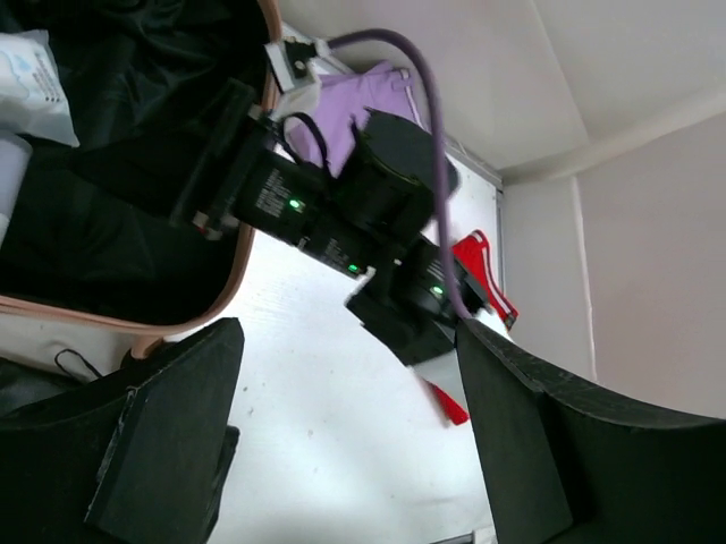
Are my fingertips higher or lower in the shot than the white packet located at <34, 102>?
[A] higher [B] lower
B
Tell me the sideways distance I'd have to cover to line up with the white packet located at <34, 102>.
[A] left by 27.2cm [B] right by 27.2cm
A
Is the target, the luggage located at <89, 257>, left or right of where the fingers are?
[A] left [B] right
A
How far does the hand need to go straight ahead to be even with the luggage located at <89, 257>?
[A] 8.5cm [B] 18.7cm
B
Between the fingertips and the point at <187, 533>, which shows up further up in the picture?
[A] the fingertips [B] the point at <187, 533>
A
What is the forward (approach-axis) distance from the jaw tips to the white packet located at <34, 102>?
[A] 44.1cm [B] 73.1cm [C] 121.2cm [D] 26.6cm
D
